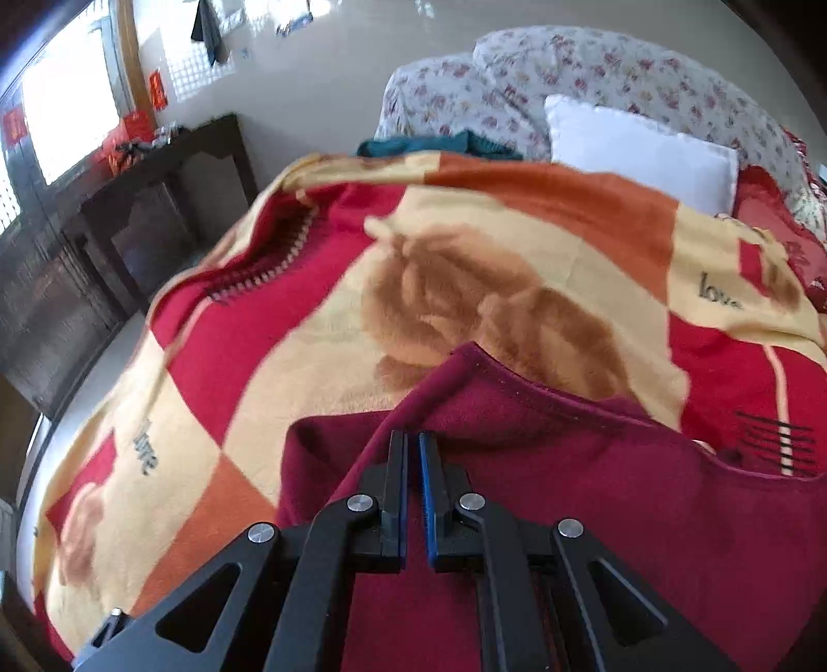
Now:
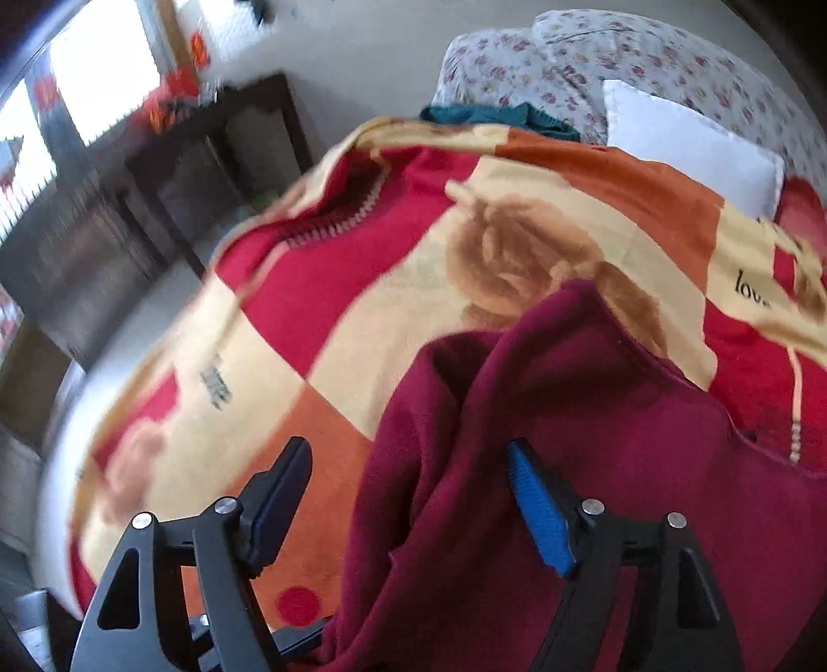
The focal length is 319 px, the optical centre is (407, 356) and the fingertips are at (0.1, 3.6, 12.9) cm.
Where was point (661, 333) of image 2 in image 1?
[618, 359]
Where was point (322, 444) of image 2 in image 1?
[238, 516]
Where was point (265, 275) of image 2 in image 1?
[188, 332]
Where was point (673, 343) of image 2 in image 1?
[633, 369]
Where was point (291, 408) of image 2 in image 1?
[209, 477]
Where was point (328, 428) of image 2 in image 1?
[243, 499]
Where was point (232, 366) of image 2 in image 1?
[158, 430]
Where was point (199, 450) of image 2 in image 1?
[132, 517]
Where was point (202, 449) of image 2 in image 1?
[134, 517]
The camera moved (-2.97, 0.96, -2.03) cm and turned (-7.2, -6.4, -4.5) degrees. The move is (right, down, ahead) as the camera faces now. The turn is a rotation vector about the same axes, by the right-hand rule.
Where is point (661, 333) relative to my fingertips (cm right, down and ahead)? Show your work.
Match in image 1: (618, 359)
Lens distortion: too large to triangulate
Depth ≈ 16.2 cm
Right of the camera ≈ 17.0 cm
Down from the camera ≈ -1.6 cm
Offset = (right, down, depth) - fingertips = (17.0, -1.6, 16.2) - (0.1, 3.6, 12.9) = (16.9, -5.2, 3.3) cm
Would the fingertips close on that exact spot? no
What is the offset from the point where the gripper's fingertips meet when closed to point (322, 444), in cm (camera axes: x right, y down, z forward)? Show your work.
Match in image 1: (238, 516)
Lens distortion: too large to triangulate
Depth ≈ 17.9 cm
Right of the camera ≈ -5.0 cm
Down from the camera ≈ 5.2 cm
Offset = (right, down, depth) - fingertips = (-5.0, 5.2, 17.9) - (0.1, 3.6, 12.9) = (-5.1, 1.6, 5.0) cm
Would the fingertips close on that exact spot? no
